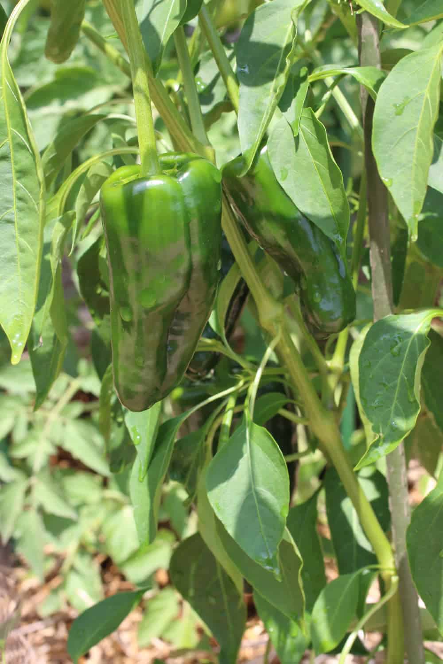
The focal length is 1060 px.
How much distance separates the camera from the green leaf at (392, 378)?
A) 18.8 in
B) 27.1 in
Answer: A) 18.8 in
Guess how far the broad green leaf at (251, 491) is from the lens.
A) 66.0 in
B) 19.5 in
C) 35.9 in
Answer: B) 19.5 in
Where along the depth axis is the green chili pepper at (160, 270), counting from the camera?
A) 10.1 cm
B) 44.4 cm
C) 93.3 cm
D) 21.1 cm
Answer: B) 44.4 cm
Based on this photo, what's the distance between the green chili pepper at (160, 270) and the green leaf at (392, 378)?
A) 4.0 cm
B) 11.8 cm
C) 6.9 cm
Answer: B) 11.8 cm
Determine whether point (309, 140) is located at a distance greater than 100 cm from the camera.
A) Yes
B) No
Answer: B) No
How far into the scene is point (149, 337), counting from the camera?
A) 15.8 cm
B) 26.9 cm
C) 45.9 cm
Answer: C) 45.9 cm
